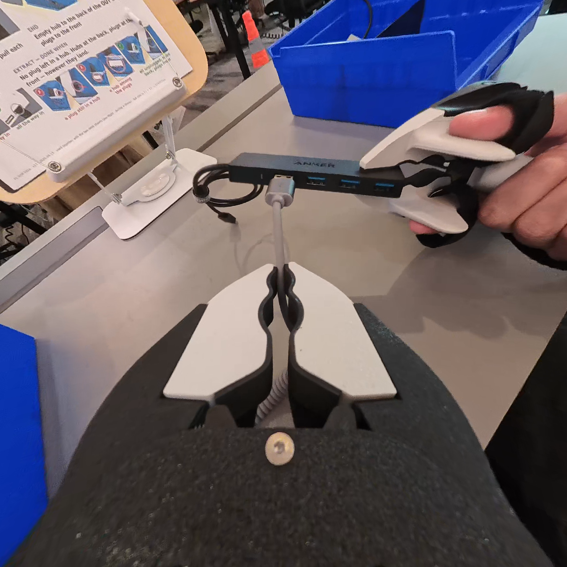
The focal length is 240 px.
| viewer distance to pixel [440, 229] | 0.147 m |
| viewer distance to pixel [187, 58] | 0.341 m |
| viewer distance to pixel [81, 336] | 0.313 m |
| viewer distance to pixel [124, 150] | 1.338 m |
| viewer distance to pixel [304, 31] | 0.399 m |
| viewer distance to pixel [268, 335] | 0.081 m |
